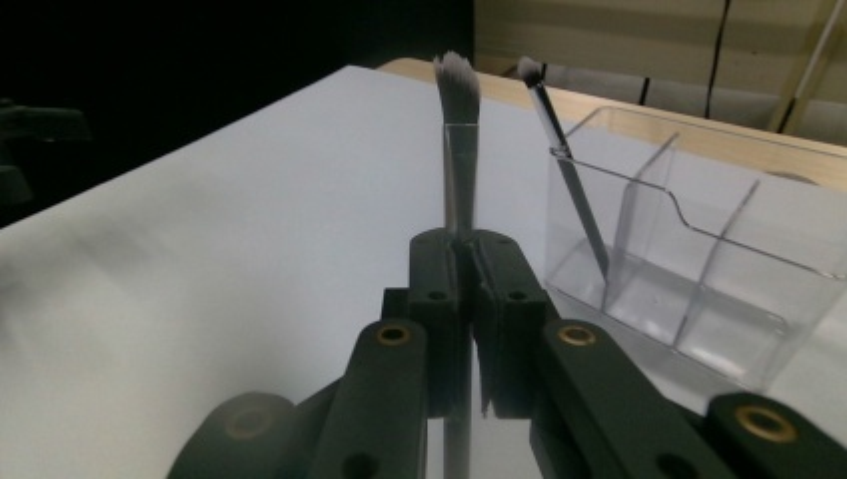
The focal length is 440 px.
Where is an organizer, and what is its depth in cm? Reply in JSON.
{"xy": [740, 308], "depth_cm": 19.3}
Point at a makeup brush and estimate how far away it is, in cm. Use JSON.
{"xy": [528, 66], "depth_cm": 19.5}
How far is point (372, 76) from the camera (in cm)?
59.5
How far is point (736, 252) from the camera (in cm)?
17.9
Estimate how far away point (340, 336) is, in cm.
27.7
